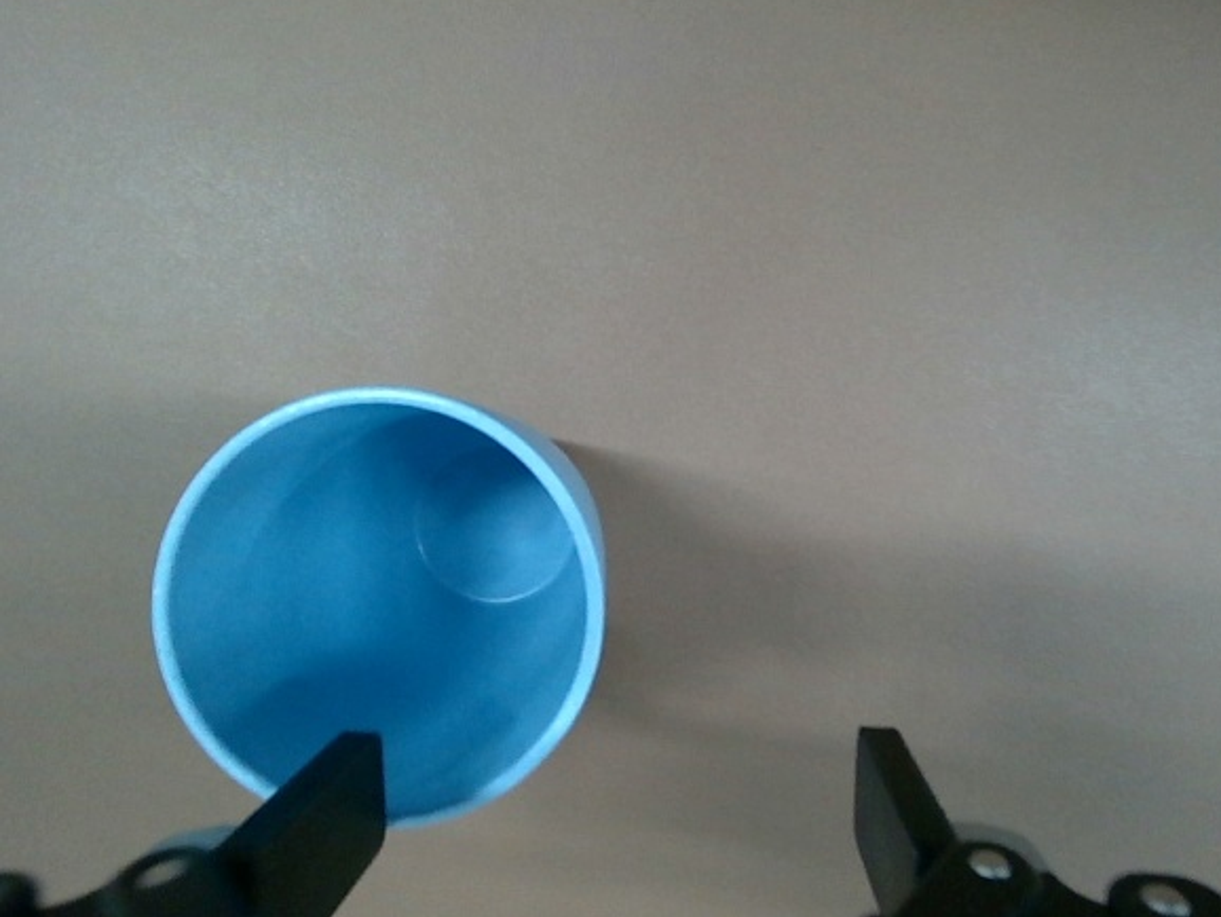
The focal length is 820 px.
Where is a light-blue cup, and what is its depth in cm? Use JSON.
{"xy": [383, 563], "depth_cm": 22.0}
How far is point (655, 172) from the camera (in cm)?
24.1
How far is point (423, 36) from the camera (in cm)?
23.7
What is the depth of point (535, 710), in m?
0.166
